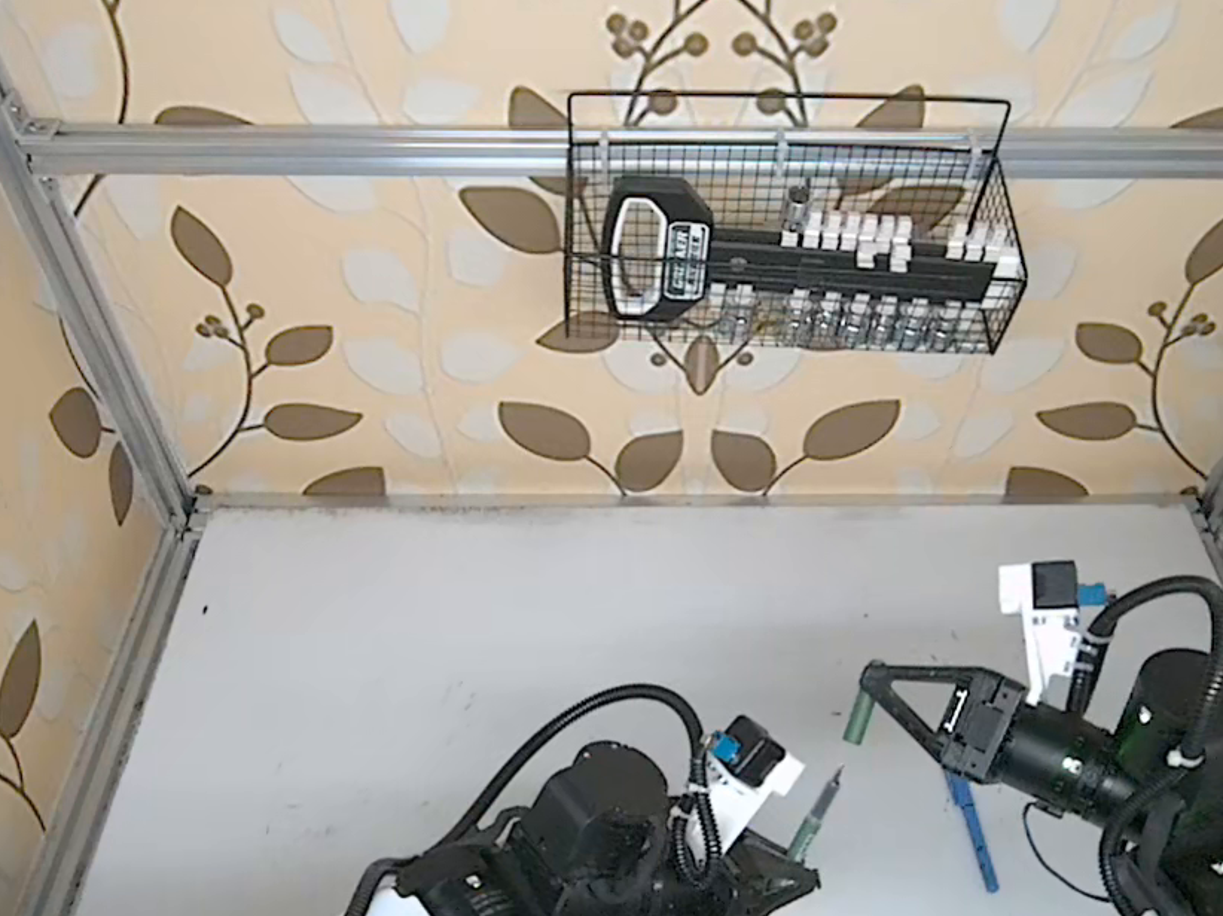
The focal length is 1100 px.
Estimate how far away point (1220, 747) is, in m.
0.557
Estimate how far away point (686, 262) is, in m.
0.853
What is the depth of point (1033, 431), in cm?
118.3
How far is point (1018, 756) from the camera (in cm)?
65.9
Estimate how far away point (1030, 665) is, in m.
0.666
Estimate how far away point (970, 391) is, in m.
1.144
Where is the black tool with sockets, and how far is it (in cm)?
(836, 275), 84.3 cm
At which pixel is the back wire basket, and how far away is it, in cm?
(795, 255), 84.0 cm
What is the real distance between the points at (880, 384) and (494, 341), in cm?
40.0
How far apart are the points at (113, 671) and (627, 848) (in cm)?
76.9
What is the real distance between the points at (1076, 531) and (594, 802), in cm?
85.0
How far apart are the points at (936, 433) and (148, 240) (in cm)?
81.2
